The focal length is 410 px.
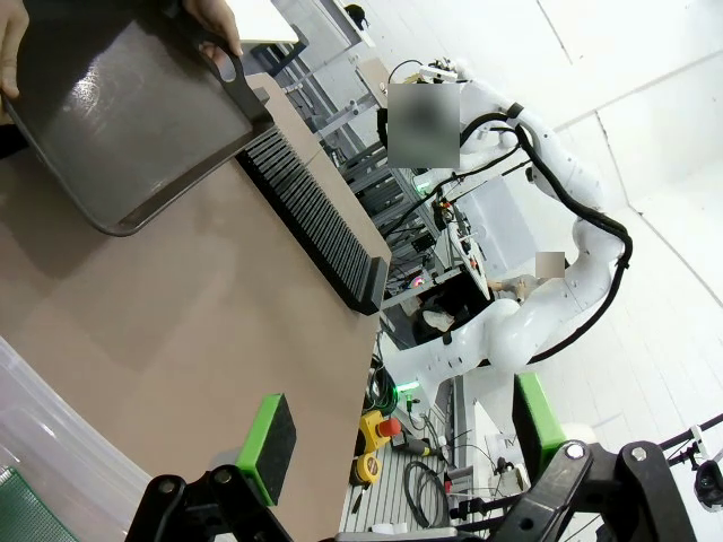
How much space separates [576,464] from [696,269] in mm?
4058

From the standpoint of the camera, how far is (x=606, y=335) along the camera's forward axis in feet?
10.157

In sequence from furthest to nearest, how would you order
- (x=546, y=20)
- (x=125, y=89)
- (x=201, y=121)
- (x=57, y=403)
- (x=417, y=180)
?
(x=546, y=20) > (x=417, y=180) > (x=201, y=121) > (x=125, y=89) > (x=57, y=403)

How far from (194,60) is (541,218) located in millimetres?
3950

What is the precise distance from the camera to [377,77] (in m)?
2.354

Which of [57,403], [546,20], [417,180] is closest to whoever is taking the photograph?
[57,403]

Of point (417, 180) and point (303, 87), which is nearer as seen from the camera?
point (417, 180)

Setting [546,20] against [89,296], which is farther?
[546,20]

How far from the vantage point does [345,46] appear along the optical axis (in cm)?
320.1

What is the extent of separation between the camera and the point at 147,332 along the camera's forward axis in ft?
1.249

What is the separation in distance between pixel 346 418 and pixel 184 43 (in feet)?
2.108

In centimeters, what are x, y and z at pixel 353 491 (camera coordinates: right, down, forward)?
(-1.7, 43.5, 75.4)

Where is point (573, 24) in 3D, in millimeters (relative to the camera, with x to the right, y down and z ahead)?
(1973, -2356, 2939)

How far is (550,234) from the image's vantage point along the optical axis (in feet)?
12.959

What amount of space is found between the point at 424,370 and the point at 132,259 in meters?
0.789

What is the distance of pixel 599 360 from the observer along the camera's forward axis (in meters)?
2.982

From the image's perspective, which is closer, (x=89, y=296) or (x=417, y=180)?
(x=89, y=296)

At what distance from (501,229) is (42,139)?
8.436 feet

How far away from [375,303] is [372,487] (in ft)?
1.337

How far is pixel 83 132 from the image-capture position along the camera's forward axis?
1.079ft

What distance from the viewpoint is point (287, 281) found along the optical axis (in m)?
0.649

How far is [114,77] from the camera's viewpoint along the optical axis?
38.2cm

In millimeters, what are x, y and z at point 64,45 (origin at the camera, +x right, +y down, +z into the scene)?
(-334, -261, 320)
